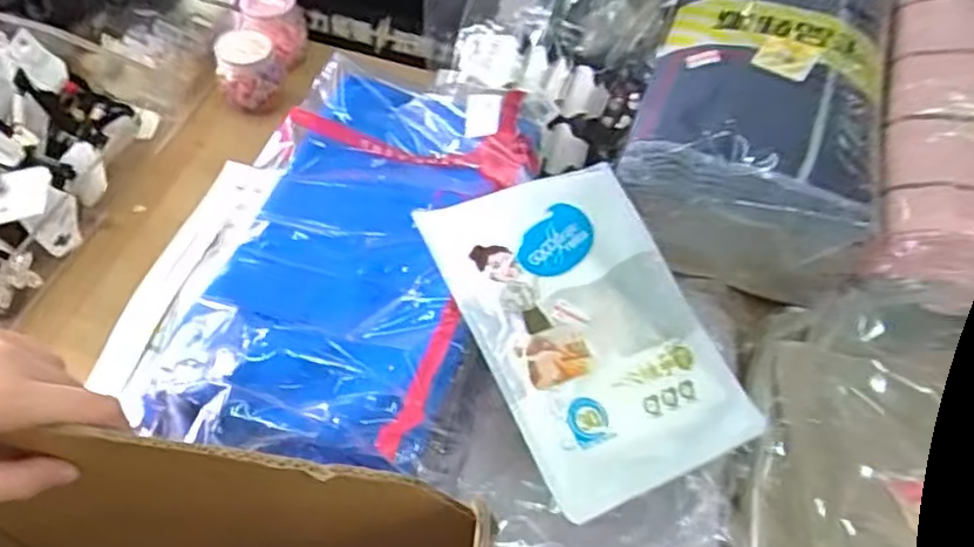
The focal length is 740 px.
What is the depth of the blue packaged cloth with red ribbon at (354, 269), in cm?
50.2
